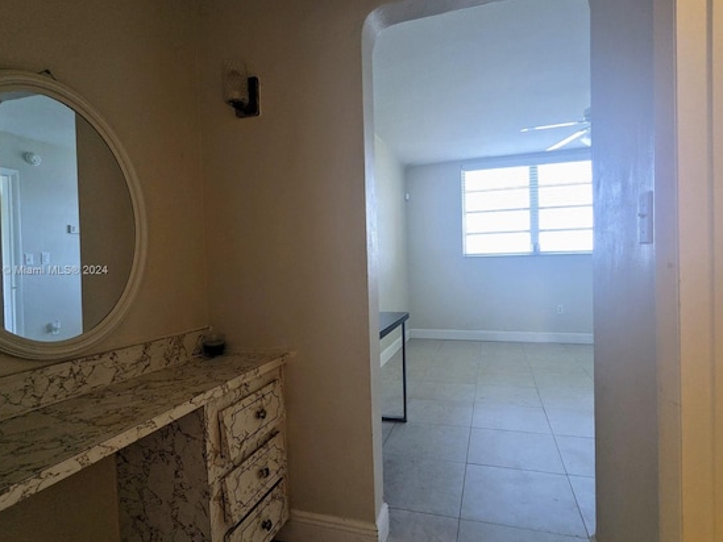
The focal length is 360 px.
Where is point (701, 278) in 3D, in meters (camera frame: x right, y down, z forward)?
(0.60, 0.01, 0.64)

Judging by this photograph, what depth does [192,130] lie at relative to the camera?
155 centimetres

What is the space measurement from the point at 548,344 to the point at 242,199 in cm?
464

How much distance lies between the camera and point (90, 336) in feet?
3.71

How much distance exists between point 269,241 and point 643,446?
4.45 feet

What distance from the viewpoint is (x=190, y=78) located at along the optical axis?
155 centimetres

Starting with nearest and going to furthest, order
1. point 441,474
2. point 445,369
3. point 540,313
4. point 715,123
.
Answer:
point 715,123
point 441,474
point 445,369
point 540,313

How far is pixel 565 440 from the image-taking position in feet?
7.39

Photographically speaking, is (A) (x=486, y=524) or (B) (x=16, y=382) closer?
(B) (x=16, y=382)

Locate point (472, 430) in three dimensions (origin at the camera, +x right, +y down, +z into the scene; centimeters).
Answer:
(75, 108, 242)

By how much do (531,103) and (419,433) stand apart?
115 inches

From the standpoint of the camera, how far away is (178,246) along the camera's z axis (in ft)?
4.81

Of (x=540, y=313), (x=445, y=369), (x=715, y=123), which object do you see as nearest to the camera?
(x=715, y=123)

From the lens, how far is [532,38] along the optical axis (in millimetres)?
2205

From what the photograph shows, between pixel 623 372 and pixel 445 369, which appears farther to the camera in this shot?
pixel 445 369

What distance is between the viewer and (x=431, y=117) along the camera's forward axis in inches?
137

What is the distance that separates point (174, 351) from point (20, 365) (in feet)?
1.59

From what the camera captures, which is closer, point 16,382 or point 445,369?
point 16,382

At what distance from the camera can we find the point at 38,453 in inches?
30.1

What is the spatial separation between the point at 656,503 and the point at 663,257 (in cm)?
56

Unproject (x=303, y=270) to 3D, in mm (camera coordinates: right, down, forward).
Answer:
(-236, -3, 1457)

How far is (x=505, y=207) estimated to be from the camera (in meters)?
5.07

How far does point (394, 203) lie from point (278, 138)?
3.50 metres
